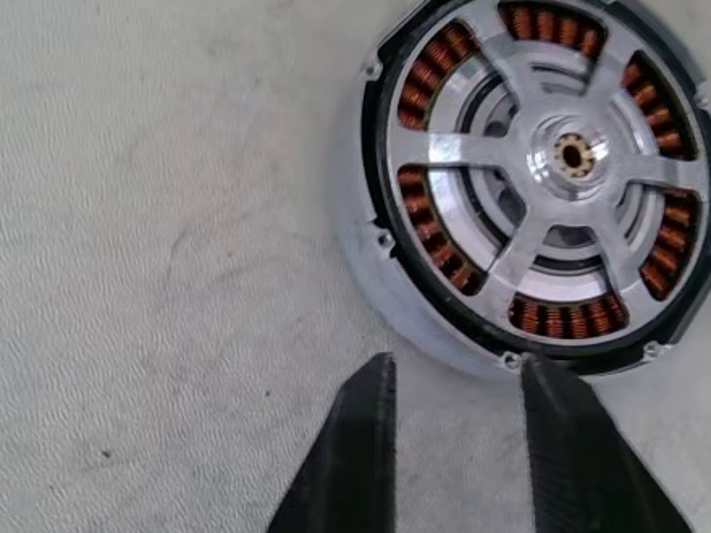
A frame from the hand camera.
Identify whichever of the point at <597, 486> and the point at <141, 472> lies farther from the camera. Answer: the point at <141, 472>
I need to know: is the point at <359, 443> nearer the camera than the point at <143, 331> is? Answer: yes
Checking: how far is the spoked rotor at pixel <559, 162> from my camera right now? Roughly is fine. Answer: 13 cm
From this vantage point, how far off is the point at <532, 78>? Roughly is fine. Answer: 13 cm
